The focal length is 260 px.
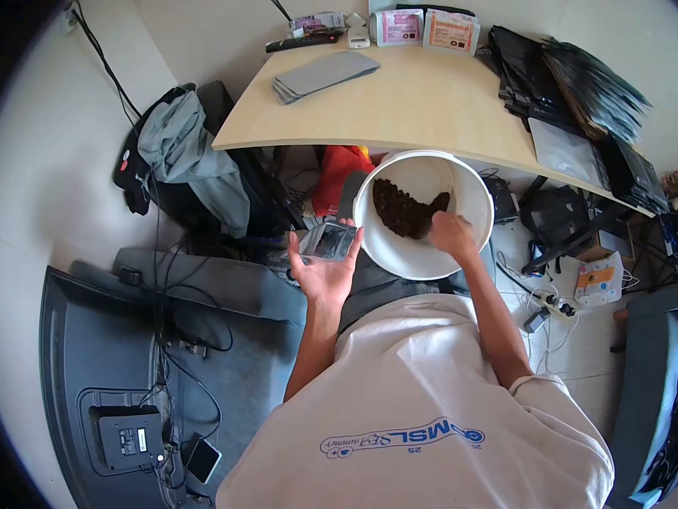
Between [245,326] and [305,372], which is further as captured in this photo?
[245,326]

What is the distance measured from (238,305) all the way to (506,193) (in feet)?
3.838

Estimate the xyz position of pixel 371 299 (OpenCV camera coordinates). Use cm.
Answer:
(6.0, 8.5, 48.2)

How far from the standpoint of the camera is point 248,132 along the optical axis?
0.422 metres

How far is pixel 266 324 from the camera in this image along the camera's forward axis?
612 mm

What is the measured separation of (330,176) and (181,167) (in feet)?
1.952

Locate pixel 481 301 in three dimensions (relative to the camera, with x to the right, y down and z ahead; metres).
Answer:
(0.219, 0.071, 0.355)

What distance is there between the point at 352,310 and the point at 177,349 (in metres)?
0.512

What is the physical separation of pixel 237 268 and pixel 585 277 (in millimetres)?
1444

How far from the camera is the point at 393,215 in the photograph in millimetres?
606

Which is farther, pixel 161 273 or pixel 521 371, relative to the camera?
pixel 161 273

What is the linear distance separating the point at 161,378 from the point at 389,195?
2.556 ft

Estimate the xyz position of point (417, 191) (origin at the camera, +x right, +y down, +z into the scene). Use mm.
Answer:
(195, -160, 623)

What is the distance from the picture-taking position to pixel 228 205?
2.284ft

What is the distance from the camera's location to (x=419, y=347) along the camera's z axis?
1.165ft

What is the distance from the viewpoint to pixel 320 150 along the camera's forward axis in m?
1.015

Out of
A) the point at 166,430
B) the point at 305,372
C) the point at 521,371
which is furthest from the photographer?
the point at 166,430

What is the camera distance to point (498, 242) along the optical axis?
1015 mm

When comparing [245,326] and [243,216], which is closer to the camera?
[245,326]

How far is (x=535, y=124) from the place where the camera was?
340 mm

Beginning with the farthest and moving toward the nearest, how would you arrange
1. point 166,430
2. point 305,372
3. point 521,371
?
point 166,430
point 305,372
point 521,371

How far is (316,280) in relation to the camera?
384 millimetres

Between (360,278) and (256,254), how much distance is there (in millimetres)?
560
